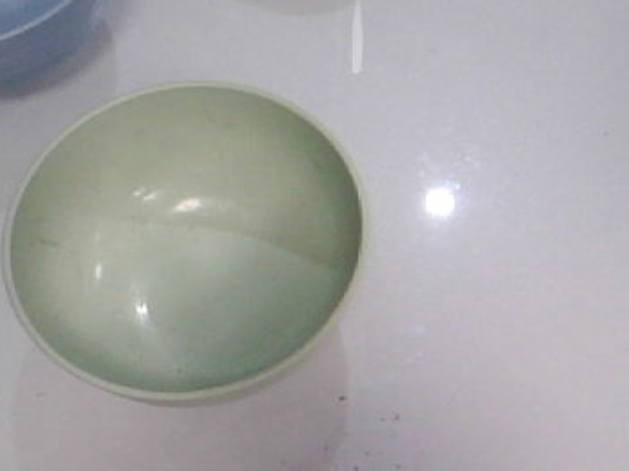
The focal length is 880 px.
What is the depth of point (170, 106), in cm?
34.5
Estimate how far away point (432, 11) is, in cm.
44.0
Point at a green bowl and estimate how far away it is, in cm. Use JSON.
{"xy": [184, 227], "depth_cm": 37.1}
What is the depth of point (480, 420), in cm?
35.2
